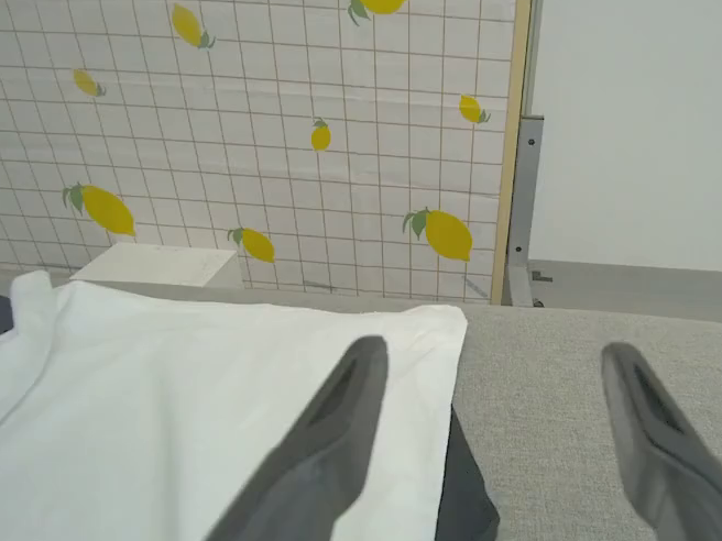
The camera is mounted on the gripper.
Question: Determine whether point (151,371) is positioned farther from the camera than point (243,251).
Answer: nope

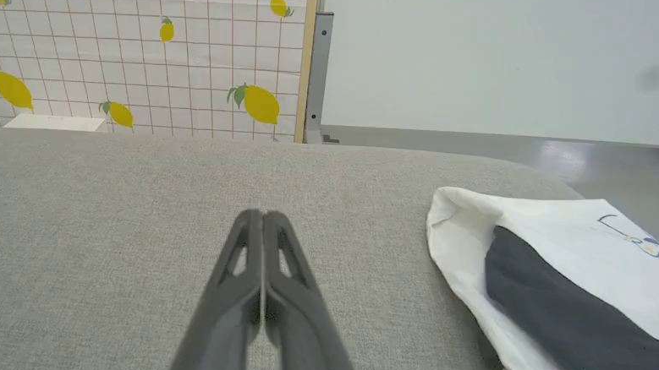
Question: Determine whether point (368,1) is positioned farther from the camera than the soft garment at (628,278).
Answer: yep

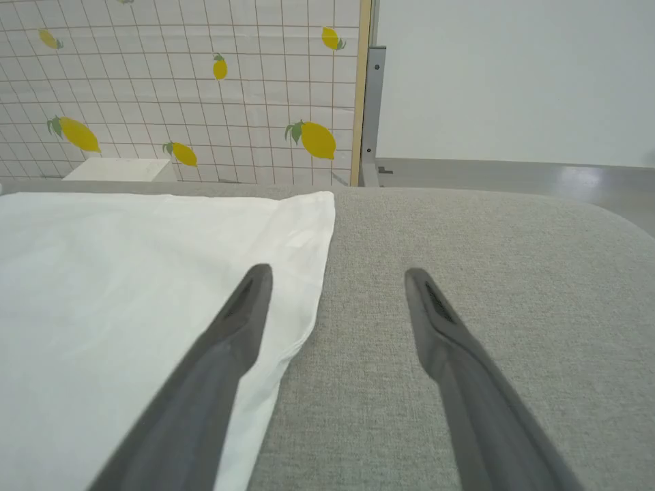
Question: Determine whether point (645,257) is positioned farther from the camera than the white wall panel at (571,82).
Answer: nope

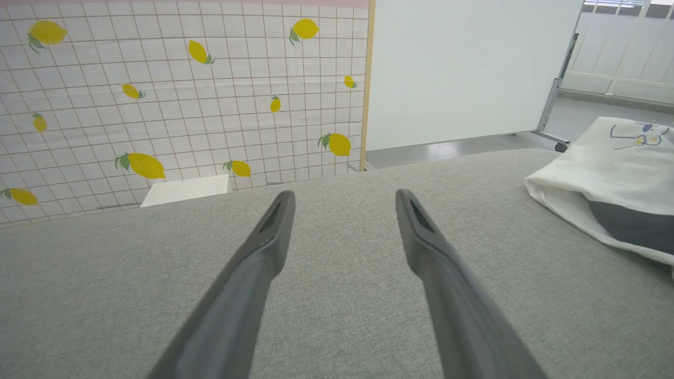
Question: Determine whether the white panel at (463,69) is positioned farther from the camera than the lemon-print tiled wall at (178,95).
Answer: yep

